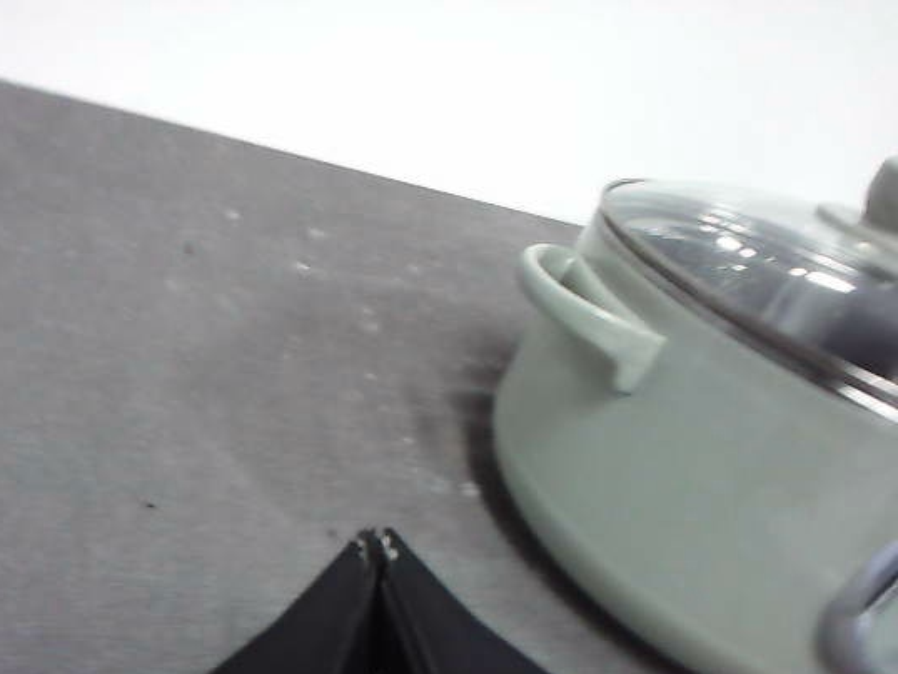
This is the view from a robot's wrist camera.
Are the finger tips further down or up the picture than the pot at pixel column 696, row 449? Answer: down
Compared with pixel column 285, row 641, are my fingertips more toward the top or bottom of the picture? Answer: top
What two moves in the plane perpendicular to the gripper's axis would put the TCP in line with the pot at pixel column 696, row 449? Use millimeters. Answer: 112 to the right and 37 down
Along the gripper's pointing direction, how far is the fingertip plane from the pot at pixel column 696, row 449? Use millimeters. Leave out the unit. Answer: 128
